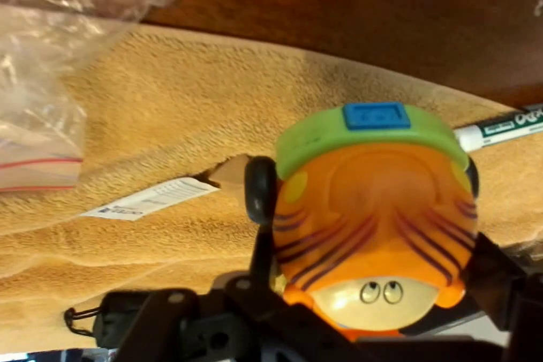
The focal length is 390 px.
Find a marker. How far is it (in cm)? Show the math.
Position in the image: (530, 122)
Endpoints: (529, 106), (536, 133)
Size in pixels = sqrt((536 - 529)^2 + (133 - 106)^2) = 28 px
Real size: about 2.1 cm
Depth = focal length * real size / size in pixels = 390 * 2.1 / 28 = 29.2 cm
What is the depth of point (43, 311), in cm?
46.3
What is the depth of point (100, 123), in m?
0.221
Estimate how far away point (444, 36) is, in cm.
22.3
